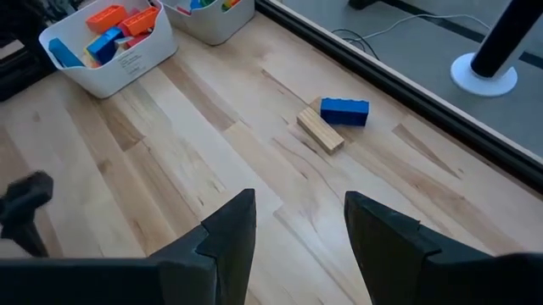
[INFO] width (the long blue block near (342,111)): 3.5 cm.
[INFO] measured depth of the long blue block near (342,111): 37.2 cm.
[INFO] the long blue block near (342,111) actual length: 6.3 cm.
